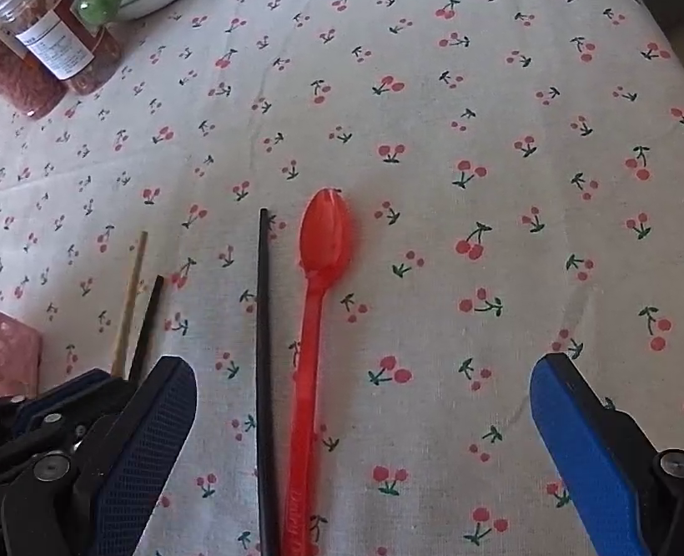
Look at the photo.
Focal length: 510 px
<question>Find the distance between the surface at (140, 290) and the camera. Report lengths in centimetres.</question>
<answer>27.2 centimeters</answer>
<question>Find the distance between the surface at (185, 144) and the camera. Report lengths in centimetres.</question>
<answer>30.2 centimeters</answer>
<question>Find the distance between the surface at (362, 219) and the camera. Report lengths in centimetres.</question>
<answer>24.1 centimeters</answer>
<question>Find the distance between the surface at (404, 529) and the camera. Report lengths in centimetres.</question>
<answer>18.3 centimeters</answer>
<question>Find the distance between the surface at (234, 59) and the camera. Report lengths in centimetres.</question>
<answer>31.6 centimeters</answer>
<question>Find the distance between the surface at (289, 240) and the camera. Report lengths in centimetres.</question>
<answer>25.1 centimeters</answer>
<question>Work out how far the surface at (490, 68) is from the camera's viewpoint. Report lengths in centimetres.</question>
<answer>24.8 centimeters</answer>
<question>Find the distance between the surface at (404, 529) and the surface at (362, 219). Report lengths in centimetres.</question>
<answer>13.9 centimeters</answer>
